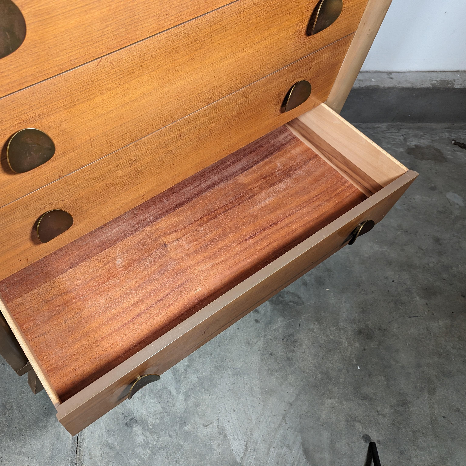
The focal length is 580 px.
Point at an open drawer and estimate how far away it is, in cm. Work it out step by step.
Location: (193, 259)
Edge pixels: (29, 358), (379, 148)
Size in pixels = √((379 - 29)² + (358 - 148)²) = 408 px
Real size ≈ 79.9 cm
Depth = focal length × real size / size in pixels = 580 × 79.9 / 408 = 113.6 cm
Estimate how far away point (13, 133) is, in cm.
79.4
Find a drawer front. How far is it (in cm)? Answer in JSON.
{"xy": [142, 169], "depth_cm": 101.0}
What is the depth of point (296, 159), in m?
1.307
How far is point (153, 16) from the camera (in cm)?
80.0
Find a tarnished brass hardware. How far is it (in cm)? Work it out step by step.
Location: (29, 150)
Edge pixels: (8, 161), (51, 138)
Size in pixels = √((51 - 8)² + (161 - 138)²) = 49 px
Real size ≈ 6.8 cm
Depth = focal length × real size / size in pixels = 580 × 6.8 / 49 = 80.5 cm
